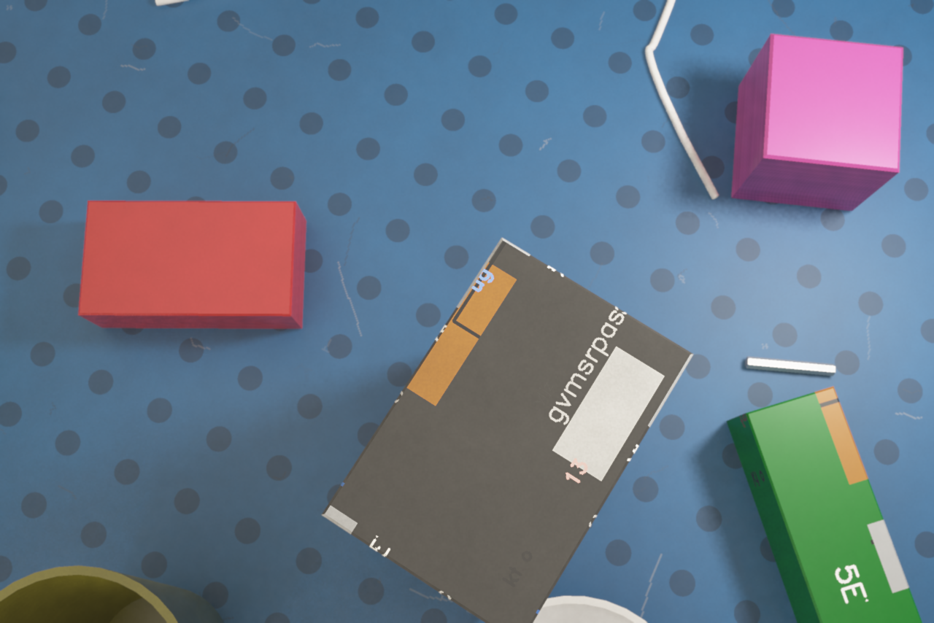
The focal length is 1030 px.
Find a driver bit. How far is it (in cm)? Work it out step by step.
Location: (789, 365)
Opposite edges: (745, 362), (835, 370)
Span in pixels = sqrt((835 - 745)^2 + (370 - 362)^2) = 90 px
True span ≈ 4.1 cm
Depth = focal length * true span / span in pixels = 1030 * 4.1 / 90 = 46.9 cm
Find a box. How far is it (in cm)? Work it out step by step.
Location: (508, 438)
Opposite edges: (420, 579), (594, 294)
Span in pixels = sqrt((594 - 420)^2 + (579 - 294)^2) = 334 px
True span ≈ 9.5 cm
Depth = focal length * true span / span in pixels = 1030 * 9.5 / 334 = 29.3 cm
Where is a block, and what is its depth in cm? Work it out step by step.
Location: (818, 122)
Opposite edges: (810, 206), (828, 39)
Span in pixels = sqrt((828 - 810)^2 + (206 - 39)^2) = 168 px
True span ≈ 7.6 cm
Depth = focal length * true span / span in pixels = 1030 * 7.6 / 168 = 46.6 cm
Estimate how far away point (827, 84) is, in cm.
43.7
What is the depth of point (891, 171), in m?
0.430
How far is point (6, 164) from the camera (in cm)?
49.1
